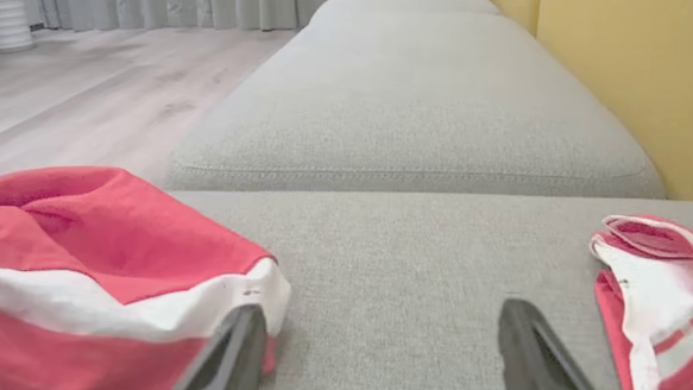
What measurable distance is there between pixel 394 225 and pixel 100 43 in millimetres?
3342

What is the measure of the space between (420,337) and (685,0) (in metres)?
0.58

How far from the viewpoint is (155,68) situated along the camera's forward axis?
269.3 cm

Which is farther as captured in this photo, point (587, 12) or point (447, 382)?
point (587, 12)

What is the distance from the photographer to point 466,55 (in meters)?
0.94

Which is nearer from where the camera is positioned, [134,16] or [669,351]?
[669,351]

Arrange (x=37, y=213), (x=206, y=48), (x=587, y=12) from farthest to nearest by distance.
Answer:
(x=206, y=48)
(x=587, y=12)
(x=37, y=213)

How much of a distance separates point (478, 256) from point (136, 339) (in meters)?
0.20

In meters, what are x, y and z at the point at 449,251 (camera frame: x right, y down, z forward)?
(0.061, 0.033, 0.340)

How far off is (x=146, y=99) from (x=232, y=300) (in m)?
2.13

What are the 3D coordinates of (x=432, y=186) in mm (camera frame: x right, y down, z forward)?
(89, -8, 612)

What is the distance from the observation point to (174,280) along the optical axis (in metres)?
0.25

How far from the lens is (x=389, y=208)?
0.41 m

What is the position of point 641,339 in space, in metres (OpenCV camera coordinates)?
(0.122, 0.059, 0.231)

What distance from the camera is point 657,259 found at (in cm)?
28.6

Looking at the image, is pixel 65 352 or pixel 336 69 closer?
pixel 65 352

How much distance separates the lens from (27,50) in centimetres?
315.2

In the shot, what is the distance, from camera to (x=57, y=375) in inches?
7.53

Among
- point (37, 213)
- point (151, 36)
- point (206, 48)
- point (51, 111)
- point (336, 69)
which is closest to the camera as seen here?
point (37, 213)

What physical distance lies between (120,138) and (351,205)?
1.54 metres

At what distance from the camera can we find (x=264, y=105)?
0.74m

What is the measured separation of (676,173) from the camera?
61.6cm

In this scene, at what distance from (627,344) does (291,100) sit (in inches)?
22.07
